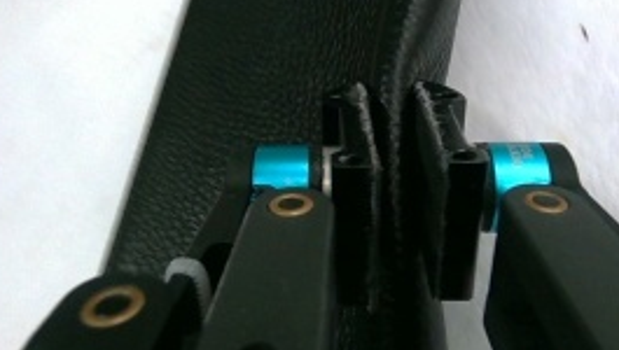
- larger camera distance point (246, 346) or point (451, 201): Point (451, 201)
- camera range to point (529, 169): 8.1 centimeters
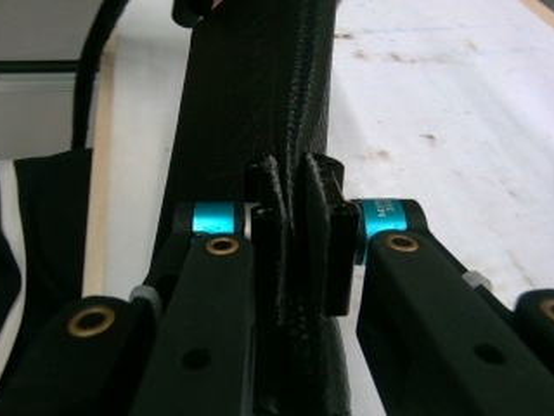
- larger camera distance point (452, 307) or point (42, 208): Point (42, 208)
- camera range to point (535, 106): 36.4 centimeters
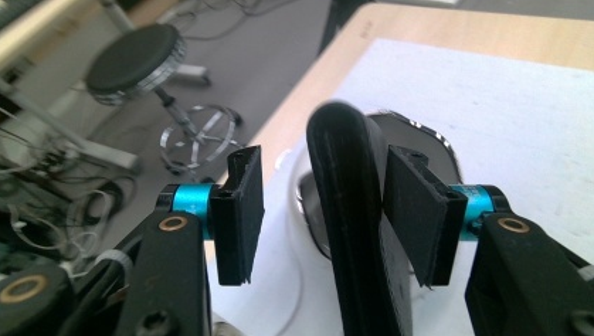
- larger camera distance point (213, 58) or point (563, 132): Point (213, 58)
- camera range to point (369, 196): 10.0 centimeters
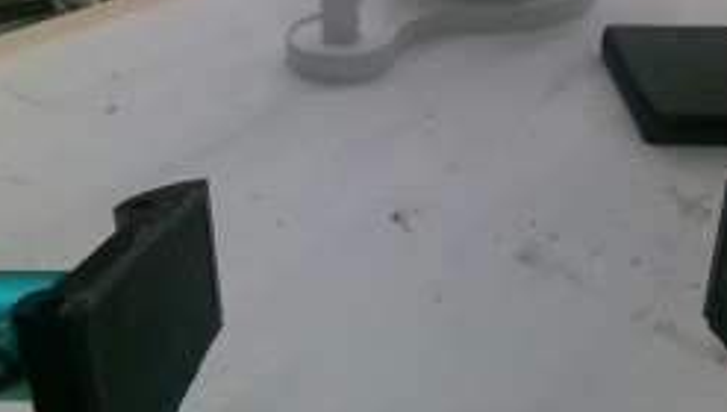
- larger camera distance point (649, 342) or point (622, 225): Point (622, 225)
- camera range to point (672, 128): 27.2 centimeters
